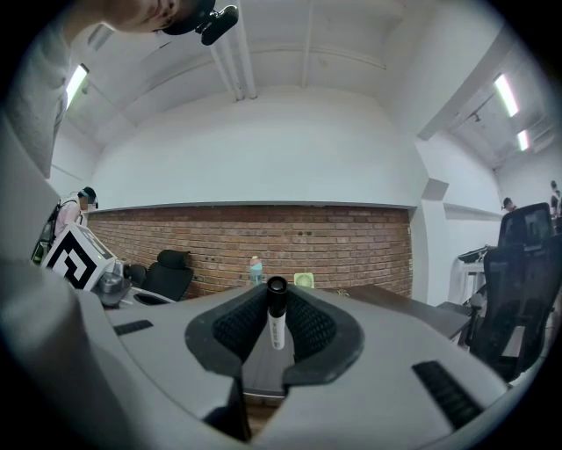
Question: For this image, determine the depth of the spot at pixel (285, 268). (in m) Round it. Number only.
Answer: 1.00

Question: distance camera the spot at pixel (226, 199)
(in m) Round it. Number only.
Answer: 1.00

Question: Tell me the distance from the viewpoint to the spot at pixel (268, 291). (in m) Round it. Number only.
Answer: 0.10

